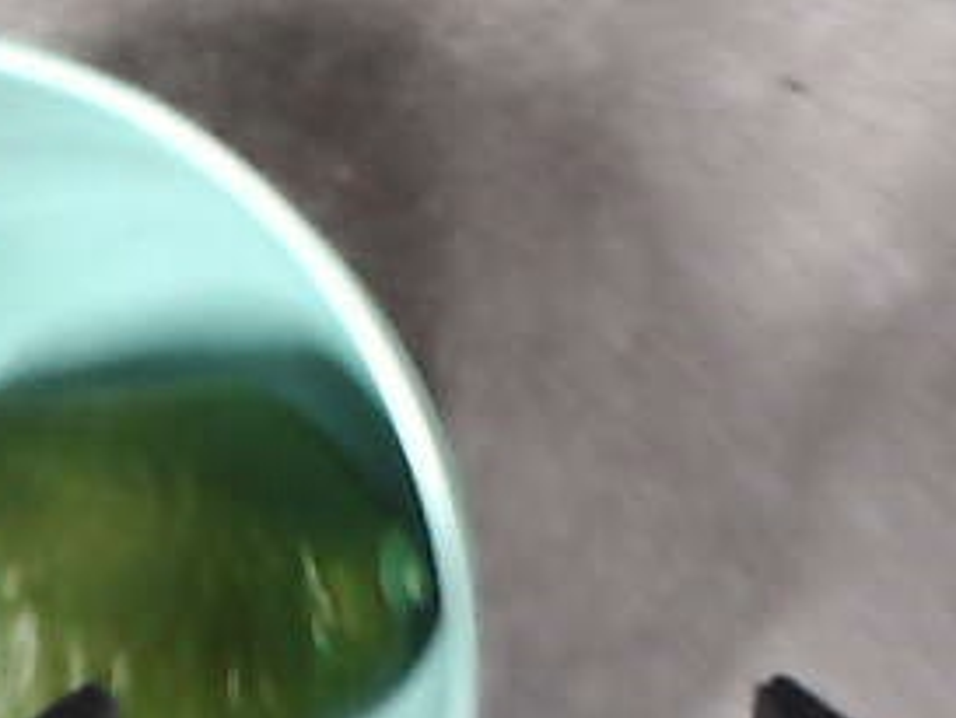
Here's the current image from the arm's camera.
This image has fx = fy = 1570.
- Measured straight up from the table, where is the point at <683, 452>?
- 0.0 centimeters
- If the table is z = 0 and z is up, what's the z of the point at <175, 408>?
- 3.2 centimeters
